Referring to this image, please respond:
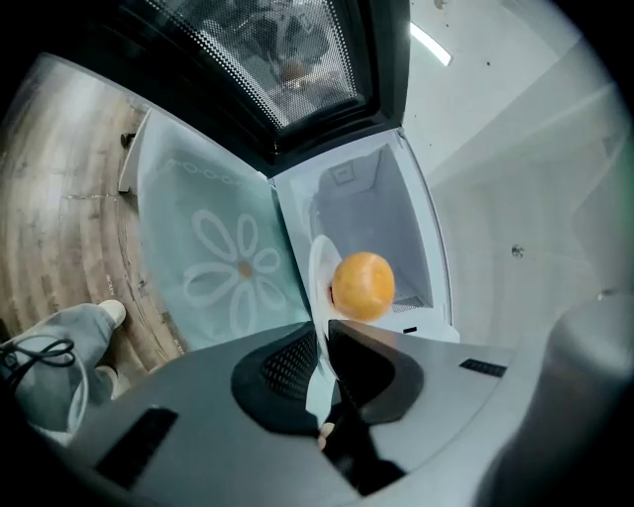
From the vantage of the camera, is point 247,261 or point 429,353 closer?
point 429,353

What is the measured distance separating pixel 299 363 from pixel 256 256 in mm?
123

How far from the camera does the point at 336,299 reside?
133 mm

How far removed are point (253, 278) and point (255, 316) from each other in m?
0.041

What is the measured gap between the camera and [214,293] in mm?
111

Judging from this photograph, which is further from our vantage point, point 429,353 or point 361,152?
point 361,152

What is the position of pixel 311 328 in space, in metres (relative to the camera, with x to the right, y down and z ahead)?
(-0.006, 0.056, 0.097)

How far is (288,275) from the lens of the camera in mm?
209

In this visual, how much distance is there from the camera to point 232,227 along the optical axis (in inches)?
5.79

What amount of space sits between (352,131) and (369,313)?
215 millimetres

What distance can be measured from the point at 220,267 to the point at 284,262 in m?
0.095

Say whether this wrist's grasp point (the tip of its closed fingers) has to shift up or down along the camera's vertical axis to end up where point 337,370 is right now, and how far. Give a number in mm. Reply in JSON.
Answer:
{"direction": "down", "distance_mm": 36}

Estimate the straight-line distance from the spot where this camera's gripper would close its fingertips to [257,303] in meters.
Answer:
0.086

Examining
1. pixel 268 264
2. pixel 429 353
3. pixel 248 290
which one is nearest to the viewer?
pixel 429 353

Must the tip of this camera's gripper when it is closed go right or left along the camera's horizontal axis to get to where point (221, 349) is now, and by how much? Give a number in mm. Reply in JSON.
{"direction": "left", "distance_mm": 57}

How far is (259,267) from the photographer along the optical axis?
16.6 cm

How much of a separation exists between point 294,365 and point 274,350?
0.028 metres

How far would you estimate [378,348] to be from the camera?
6.3 centimetres

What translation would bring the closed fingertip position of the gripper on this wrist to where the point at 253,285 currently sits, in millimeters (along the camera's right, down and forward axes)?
(-80, -13, 42)

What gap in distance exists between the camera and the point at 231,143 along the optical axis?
0.494 feet

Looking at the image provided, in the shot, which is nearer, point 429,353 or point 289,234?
point 429,353

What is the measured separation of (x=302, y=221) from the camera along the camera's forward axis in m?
0.206

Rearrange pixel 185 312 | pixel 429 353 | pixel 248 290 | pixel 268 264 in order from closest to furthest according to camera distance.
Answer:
pixel 429 353
pixel 185 312
pixel 248 290
pixel 268 264

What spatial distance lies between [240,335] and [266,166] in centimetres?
22.1

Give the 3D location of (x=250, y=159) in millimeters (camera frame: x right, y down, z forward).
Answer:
(-99, -127, 183)

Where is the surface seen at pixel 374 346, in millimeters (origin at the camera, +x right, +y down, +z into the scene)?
(28, 50, 66)

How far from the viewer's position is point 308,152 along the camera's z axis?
0.186 m
